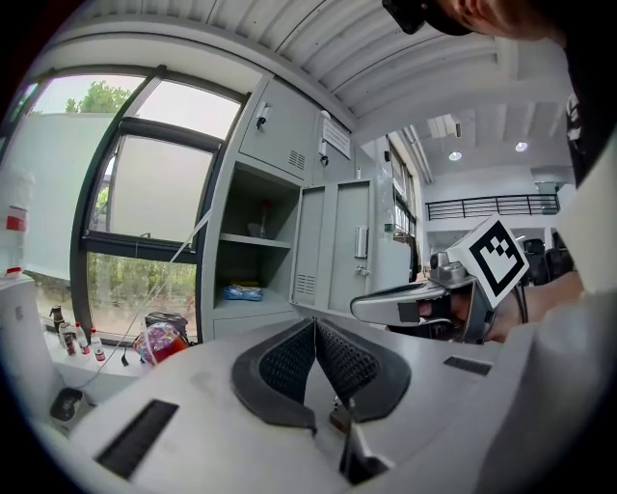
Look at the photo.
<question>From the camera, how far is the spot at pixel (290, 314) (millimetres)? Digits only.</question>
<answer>483</answer>
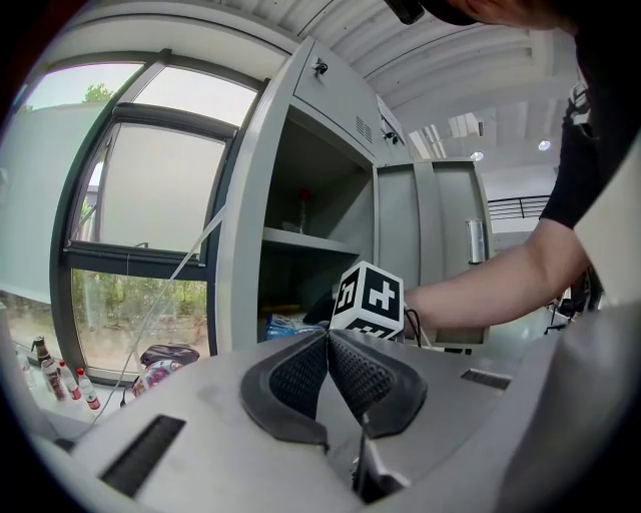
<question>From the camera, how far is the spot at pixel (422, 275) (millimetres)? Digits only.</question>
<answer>271</answer>
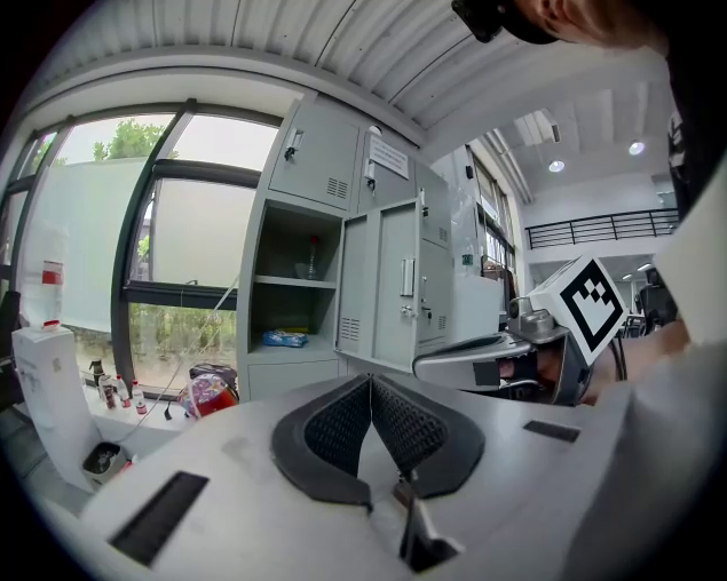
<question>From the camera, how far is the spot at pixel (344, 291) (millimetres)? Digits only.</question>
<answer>521</answer>
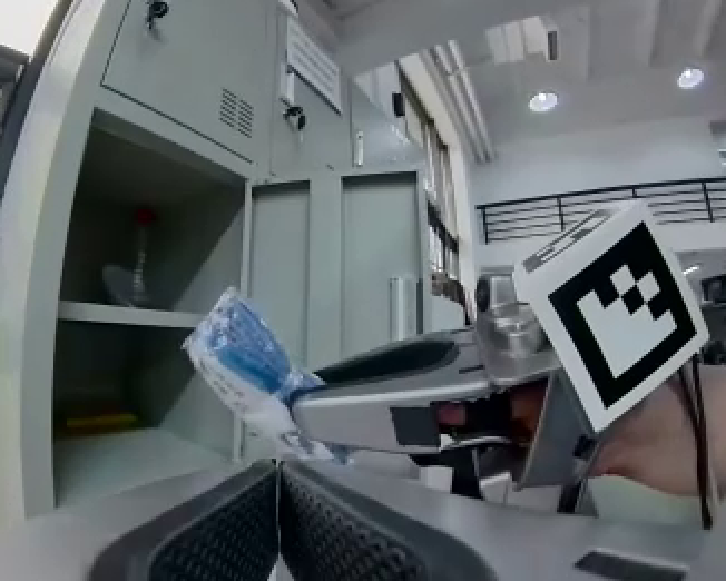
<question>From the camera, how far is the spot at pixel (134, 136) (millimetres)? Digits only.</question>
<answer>315</answer>
